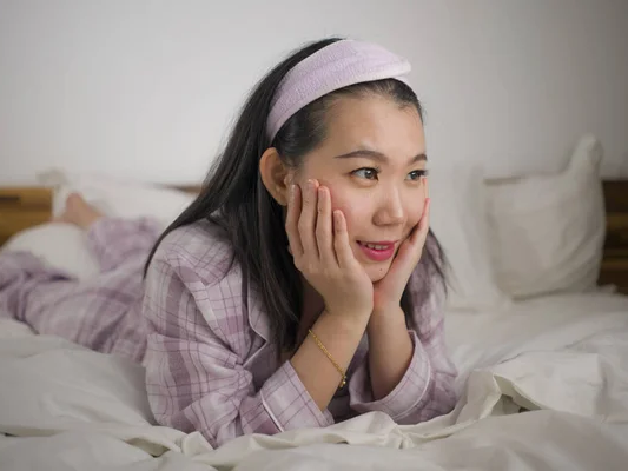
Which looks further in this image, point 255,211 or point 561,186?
point 561,186

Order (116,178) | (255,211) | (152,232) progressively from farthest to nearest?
1. (116,178)
2. (152,232)
3. (255,211)

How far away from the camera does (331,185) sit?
2.94 feet

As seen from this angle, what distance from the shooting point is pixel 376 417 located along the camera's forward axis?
90cm

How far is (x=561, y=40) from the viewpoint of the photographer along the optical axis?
190 cm

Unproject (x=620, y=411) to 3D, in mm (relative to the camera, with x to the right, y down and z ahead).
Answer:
(394, 226, 857)

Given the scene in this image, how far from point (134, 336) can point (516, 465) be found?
2.69 ft

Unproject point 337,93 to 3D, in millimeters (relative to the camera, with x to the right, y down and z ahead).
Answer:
(33, -196, 922)

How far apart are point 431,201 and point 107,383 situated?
966 millimetres

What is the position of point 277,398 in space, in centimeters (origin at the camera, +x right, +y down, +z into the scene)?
(-5, 22, 90)

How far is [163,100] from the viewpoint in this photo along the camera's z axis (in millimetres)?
1941

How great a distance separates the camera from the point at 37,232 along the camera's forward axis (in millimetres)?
1672

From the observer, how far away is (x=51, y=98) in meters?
1.94

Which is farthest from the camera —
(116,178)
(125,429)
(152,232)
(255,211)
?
(116,178)

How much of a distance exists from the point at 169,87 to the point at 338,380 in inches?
49.7

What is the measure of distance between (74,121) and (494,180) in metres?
1.23

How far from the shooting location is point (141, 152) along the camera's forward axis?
1974 mm

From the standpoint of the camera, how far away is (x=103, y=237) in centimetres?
159

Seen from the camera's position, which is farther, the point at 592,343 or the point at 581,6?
the point at 581,6

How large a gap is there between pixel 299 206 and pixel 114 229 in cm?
81

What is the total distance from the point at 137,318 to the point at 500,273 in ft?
2.98

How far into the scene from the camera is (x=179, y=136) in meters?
1.96

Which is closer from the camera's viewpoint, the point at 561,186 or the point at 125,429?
the point at 125,429
